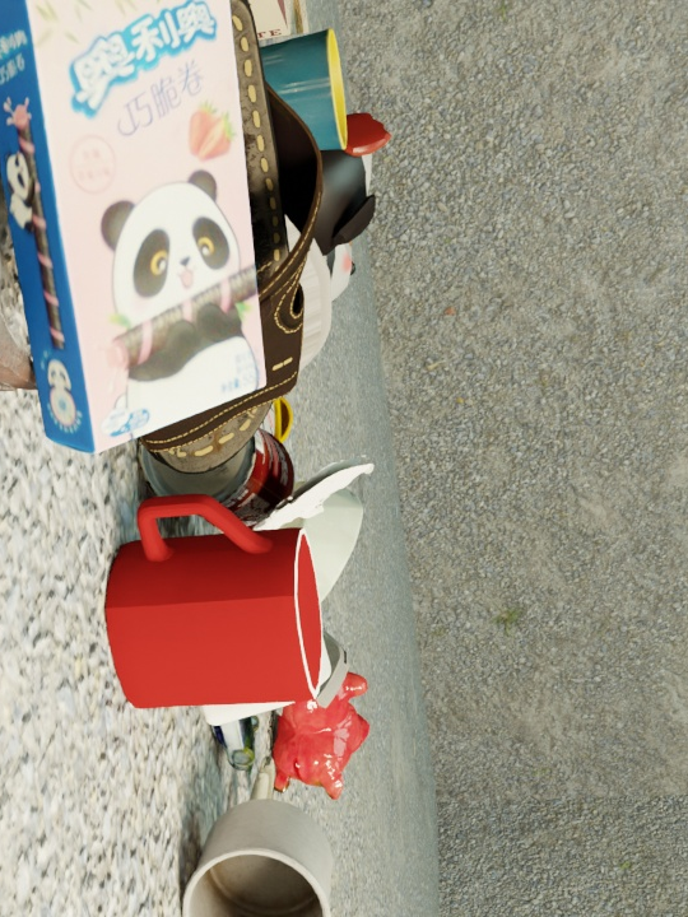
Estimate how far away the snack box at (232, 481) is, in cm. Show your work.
Opposite edges: (147, 486), (294, 467)
Real size ~ 9.0 cm
Size in the image = sqrt((294 - 147)**2 + (486 - 467)**2) = 148 px
Focal length ~ 1170 px
Distance from the camera = focal length * real size / size in the image = 1170 * 9.0 / 148 = 71.1 cm
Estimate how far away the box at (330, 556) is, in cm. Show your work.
Opposite edges: (370, 463), (210, 725)
Real size ~ 18.7 cm
Size in the image = sqrt((370 - 210)**2 + (725 - 463)**2) = 307 px
Distance from the camera = focal length * real size / size in the image = 1170 * 18.7 / 307 = 71.3 cm
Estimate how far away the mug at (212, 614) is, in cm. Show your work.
Opposite edges: (104, 603), (320, 603)
Real size ~ 11.2 cm
Size in the image = 320 - 104 = 216 px
Distance from the camera = focal length * real size / size in the image = 1170 * 11.2 / 216 = 60.7 cm
